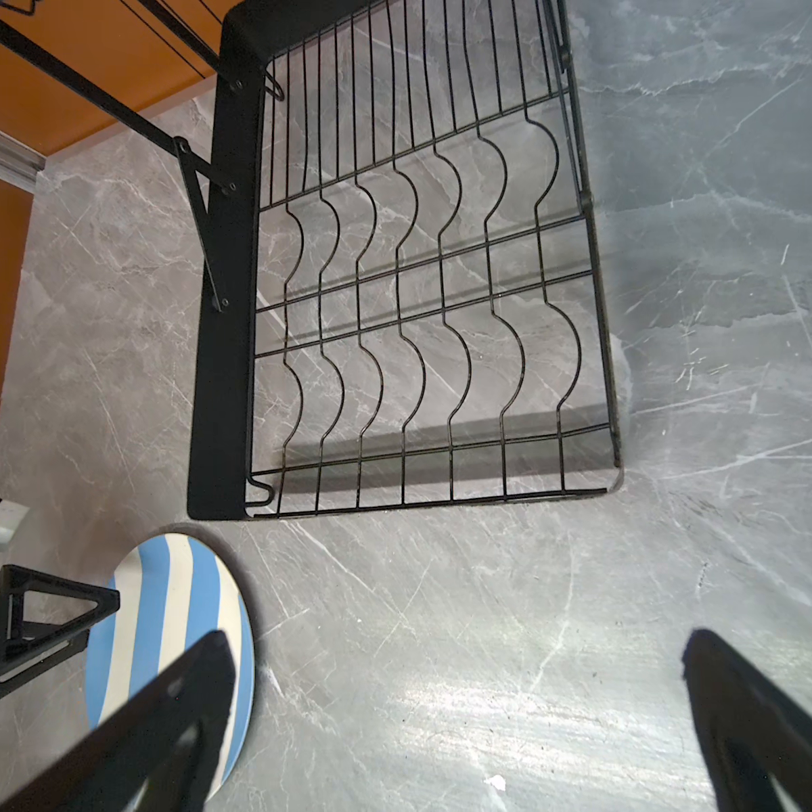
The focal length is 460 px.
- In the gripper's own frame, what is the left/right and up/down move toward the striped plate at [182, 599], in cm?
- 24.6 cm left and 24.0 cm down
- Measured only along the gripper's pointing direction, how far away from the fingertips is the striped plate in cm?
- 22.0 cm
